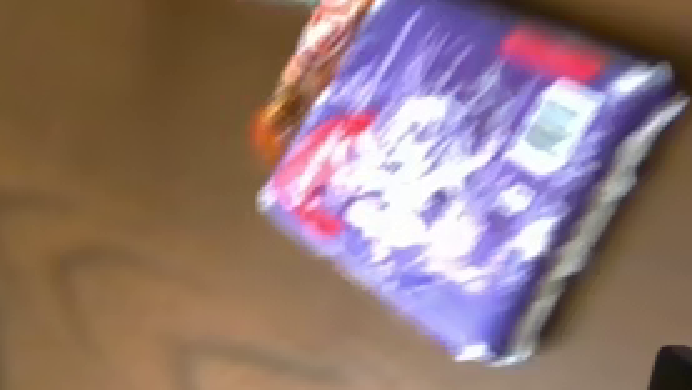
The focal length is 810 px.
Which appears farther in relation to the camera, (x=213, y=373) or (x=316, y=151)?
(x=213, y=373)

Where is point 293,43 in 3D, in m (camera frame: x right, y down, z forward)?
(-0.030, -0.085, 0.452)

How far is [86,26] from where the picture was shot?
0.53 meters

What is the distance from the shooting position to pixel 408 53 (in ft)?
1.14

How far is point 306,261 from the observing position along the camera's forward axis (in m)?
0.42

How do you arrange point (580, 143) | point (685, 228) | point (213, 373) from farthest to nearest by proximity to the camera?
point (213, 373)
point (685, 228)
point (580, 143)

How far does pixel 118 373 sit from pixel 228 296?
88 mm

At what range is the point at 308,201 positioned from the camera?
358 mm

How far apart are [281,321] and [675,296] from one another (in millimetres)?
181

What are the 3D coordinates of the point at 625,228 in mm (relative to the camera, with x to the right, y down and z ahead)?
(113, 13, 358)

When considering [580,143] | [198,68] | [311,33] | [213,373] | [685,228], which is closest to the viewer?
[580,143]

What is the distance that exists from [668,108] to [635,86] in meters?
0.03

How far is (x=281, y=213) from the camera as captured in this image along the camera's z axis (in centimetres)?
36.6

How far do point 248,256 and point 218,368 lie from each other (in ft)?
0.20

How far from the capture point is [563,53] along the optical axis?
33.0 cm

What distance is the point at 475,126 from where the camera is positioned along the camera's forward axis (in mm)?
329

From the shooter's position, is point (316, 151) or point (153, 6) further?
point (153, 6)

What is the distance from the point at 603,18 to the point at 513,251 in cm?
12.7

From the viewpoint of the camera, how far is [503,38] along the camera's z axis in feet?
1.10

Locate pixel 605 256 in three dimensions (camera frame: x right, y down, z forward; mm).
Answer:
(105, 25, 360)

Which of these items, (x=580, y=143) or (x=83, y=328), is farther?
(x=83, y=328)

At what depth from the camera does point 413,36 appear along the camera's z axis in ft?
1.14
